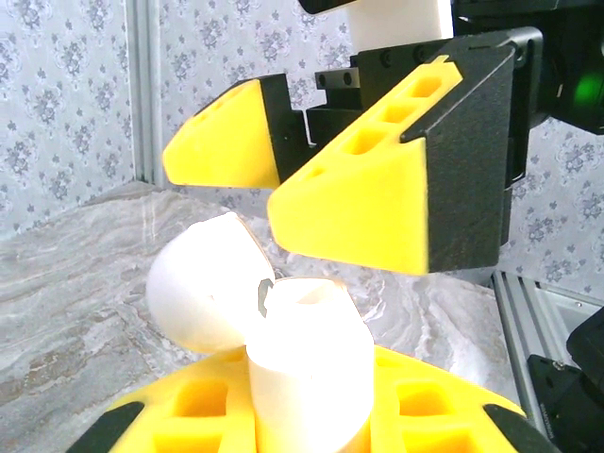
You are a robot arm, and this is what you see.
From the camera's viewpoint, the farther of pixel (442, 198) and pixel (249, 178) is pixel (249, 178).
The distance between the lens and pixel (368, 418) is 6.2 cm.
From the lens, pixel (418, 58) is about 13.2 cm away.
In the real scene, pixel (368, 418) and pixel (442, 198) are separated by 5.1 cm, point to point.
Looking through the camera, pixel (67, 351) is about 38.3 cm away.
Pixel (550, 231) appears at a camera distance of 62.4 cm.
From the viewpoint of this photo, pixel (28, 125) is 53.5 cm away.
